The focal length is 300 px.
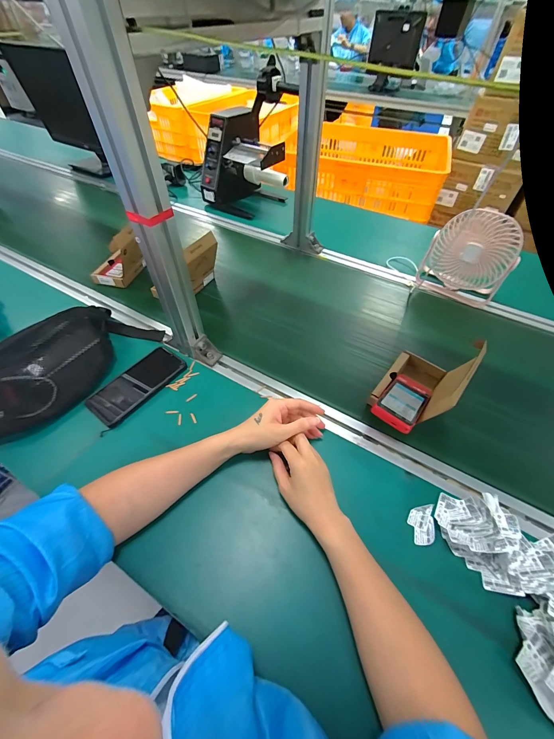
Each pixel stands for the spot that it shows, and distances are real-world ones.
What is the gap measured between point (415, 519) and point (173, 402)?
40.3 cm

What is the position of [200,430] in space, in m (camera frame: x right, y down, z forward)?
(-0.123, 0.098, 0.477)

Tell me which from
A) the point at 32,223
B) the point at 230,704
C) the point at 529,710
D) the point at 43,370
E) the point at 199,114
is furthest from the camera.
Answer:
the point at 199,114

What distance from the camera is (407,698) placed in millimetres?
248

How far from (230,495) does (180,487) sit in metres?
0.07

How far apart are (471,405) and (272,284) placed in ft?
1.67

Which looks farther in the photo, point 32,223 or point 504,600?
point 32,223

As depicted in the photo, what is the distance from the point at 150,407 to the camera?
0.50 m

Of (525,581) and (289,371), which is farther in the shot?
(289,371)

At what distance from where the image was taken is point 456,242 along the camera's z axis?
661 mm

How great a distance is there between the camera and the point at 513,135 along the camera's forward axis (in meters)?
1.15

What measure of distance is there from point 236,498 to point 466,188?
1617mm

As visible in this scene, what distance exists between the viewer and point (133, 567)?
0.36m

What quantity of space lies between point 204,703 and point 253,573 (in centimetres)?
16.1

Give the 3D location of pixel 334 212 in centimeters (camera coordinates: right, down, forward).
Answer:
(20.2, -55.5, 104.6)

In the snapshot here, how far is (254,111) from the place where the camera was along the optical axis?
912mm

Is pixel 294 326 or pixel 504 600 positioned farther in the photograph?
pixel 294 326

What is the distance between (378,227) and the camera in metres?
1.01

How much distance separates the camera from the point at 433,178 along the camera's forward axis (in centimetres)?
108.7

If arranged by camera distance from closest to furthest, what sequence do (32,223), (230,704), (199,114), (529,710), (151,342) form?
(230,704) → (529,710) → (151,342) → (32,223) → (199,114)

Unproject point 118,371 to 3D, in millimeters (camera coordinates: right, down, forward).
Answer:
(-290, 3, 543)

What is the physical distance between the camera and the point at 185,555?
0.37 meters

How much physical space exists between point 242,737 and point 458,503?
33.5cm
